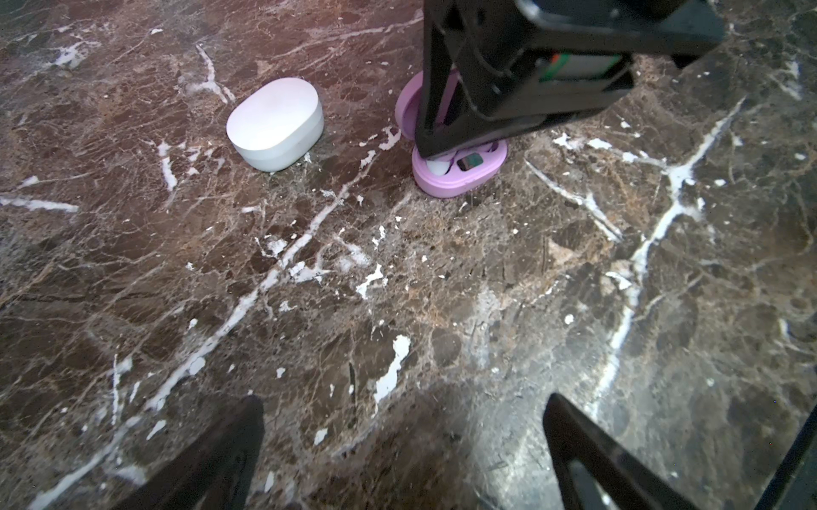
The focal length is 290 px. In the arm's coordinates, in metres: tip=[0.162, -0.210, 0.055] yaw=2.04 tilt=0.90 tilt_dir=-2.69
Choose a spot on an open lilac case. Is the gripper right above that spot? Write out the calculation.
Open lilac case: pixel (446, 185)
Spot straight below the gripper: (395, 404)
Gap right in the picture ≈ 0.028 m
Gap up in the picture ≈ 0.104 m
Picture right, in the arm's axes = (cos(yaw), sin(yaw)) = (cos(2.04), sin(2.04)) = (-0.452, 0.892)
Picture up, in the arm's axes = (-sin(yaw), cos(yaw)) = (-0.892, -0.452)
Move = gap right × picture right + gap up × picture up = 0.028 × (-0.452, 0.892) + 0.104 × (-0.892, -0.452) = (-0.105, -0.022) m
Goal = tip + move = (0.162, -0.210) + (-0.105, -0.022) = (0.057, -0.232) m
Distance to move = √((-0.105)² + (-0.022)²) = 0.107 m
Lined up (within 0.02 m)? 0.107 ≥ 0.02, so no
